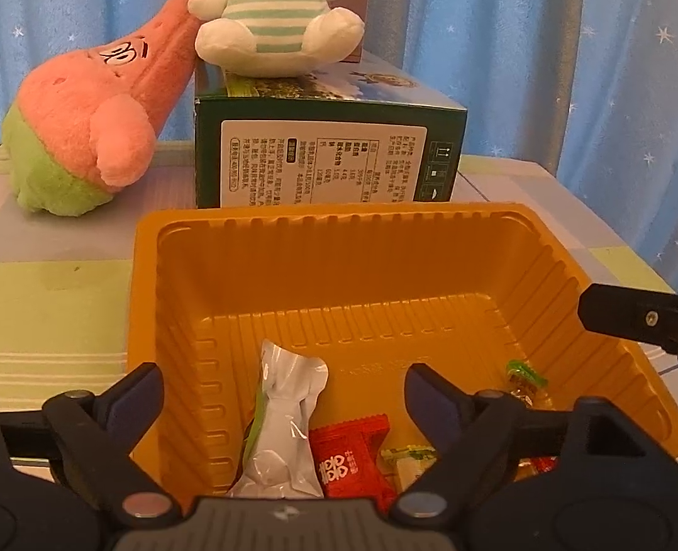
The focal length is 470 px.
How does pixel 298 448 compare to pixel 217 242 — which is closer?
pixel 298 448

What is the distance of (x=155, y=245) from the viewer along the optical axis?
235mm

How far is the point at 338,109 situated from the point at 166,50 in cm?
18.8

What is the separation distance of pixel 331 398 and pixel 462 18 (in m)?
0.607

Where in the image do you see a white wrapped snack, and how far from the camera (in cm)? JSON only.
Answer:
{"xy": [282, 438], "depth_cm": 21.0}

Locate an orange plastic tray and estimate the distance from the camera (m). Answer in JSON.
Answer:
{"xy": [336, 261], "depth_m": 0.297}

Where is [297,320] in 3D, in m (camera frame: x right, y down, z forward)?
(-0.027, 0.029, 0.301)

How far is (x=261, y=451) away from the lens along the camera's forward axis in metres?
0.203

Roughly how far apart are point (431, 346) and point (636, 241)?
2.181 ft

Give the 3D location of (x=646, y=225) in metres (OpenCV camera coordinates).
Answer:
(0.557, -0.082, 0.710)

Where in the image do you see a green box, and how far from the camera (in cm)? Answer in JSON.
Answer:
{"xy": [329, 155], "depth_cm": 32.6}

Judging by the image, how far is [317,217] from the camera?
27.8 cm

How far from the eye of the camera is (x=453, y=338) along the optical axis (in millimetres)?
312

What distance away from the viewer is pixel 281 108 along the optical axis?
297 millimetres

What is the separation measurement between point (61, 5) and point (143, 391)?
2.242ft

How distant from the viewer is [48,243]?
329mm

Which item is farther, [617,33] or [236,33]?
[617,33]

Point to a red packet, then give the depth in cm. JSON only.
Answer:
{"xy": [348, 460], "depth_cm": 20.6}

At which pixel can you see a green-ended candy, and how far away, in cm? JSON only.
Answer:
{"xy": [524, 381], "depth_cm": 27.7}

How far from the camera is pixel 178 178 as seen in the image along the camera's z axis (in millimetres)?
445

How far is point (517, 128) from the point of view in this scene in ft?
2.141

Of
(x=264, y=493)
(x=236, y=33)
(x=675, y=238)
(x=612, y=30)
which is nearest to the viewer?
(x=264, y=493)
